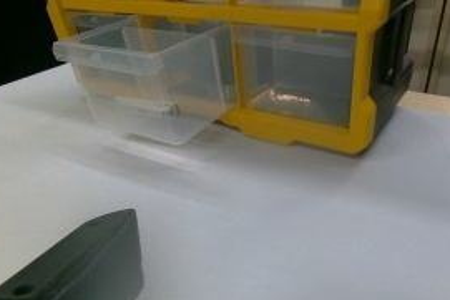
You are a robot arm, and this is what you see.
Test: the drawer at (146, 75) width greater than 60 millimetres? Yes
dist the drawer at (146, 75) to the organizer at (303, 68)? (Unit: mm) 130
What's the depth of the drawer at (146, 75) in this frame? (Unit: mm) 277
